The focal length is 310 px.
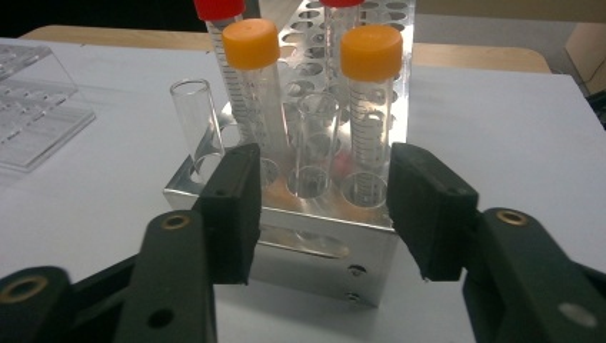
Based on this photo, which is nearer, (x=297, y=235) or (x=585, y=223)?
(x=297, y=235)

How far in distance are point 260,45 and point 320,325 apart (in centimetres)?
13.8

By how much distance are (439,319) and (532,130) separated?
0.189m

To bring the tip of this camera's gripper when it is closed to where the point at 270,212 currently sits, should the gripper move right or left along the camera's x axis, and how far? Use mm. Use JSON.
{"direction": "left", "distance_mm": 22}

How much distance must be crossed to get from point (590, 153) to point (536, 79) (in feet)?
0.352

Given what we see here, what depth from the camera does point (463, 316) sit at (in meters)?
0.161

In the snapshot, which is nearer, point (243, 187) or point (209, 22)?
point (243, 187)

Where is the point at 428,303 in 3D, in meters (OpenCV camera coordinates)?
(0.067, 0.071, 0.166)

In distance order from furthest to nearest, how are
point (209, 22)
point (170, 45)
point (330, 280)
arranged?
point (170, 45), point (330, 280), point (209, 22)

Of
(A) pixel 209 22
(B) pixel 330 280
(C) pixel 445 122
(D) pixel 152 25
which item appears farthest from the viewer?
(D) pixel 152 25

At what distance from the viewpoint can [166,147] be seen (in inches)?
10.64

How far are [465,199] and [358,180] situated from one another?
0.062m

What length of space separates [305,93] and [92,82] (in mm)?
312

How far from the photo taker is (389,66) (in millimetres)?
101

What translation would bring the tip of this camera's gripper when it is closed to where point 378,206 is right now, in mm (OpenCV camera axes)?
(21, 7, 10)

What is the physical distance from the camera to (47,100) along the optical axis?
28.0cm

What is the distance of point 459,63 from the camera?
0.375m

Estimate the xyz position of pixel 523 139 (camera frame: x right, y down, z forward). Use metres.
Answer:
(0.179, -0.026, 0.250)

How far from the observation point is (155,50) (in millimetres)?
408

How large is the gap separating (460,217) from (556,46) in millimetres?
2254

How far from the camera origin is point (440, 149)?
0.249 metres

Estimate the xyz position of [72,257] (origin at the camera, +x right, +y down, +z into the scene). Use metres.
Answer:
(-0.150, 0.056, 0.200)

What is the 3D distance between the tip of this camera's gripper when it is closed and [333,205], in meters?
0.014

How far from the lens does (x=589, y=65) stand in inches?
55.98

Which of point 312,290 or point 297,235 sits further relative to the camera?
point 312,290

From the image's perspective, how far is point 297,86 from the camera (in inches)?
7.36

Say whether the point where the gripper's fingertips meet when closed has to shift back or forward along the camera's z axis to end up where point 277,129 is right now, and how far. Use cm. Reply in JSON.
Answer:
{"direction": "forward", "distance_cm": 2.8}
